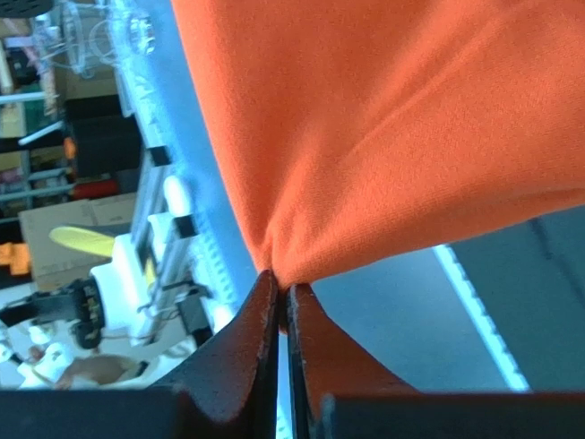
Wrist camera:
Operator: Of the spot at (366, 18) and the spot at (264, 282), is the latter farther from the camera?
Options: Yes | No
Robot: No
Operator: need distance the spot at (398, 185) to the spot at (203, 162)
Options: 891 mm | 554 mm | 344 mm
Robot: 554 mm
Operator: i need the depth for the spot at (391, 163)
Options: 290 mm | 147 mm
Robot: 147 mm
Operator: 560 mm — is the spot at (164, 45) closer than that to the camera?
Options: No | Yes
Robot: No
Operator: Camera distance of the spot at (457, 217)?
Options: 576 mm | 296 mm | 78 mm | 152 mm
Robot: 152 mm
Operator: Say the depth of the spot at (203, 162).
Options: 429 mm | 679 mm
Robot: 679 mm
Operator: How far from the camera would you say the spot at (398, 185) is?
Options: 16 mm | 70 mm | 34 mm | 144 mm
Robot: 144 mm
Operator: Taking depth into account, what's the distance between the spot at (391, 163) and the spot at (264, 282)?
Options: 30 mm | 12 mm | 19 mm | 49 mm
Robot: 49 mm
